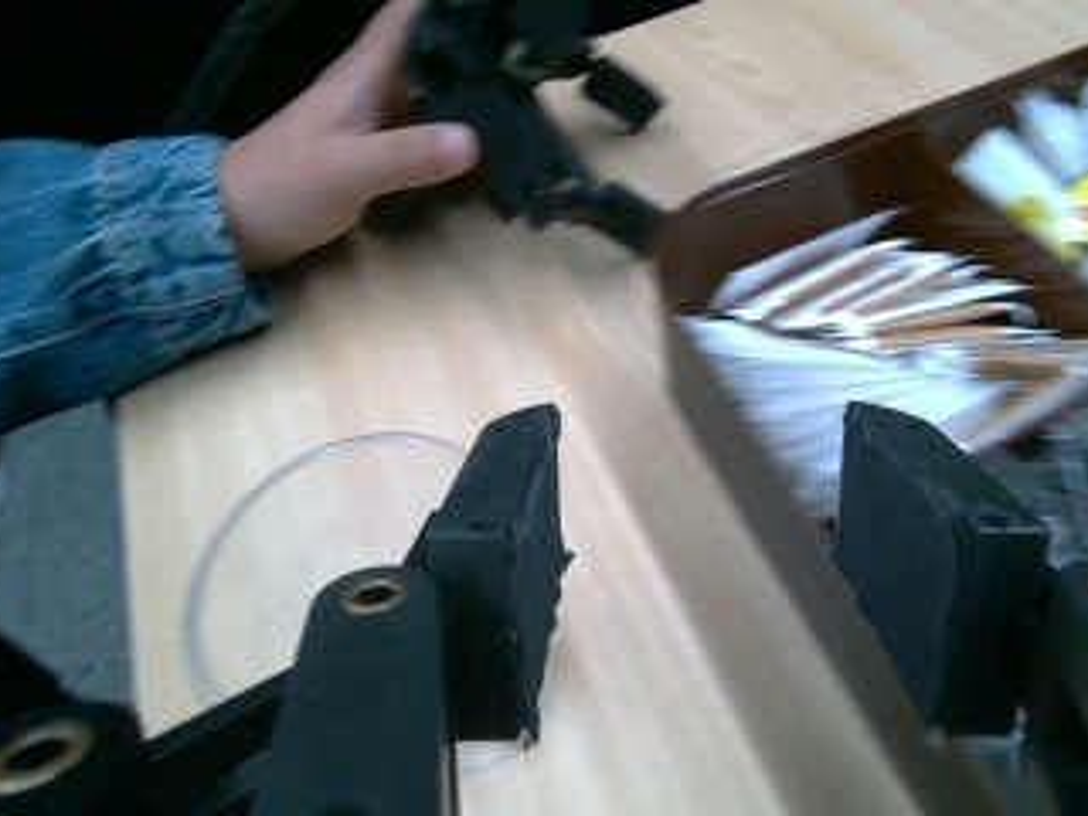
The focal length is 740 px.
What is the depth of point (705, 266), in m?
0.265
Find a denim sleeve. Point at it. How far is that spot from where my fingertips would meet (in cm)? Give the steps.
Where the fingertips would meet: pixel (696, 464), depth ~ 11.2 cm
Denim sleeve: pixel (79, 277), depth ~ 27.1 cm
Ahead = object depth - fingertip depth = 27.1 - 11.2 = 15.9 cm
Right of the fingertips ~ -21.5 cm
Down from the fingertips ~ -5.8 cm
Distance = sqrt(ahead**2 + right**2 + down**2) = sqrt(15.9**2 + (-21.5)**2 + (-5.8)**2) = 27.4 cm
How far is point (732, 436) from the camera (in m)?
0.222
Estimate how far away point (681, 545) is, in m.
0.251
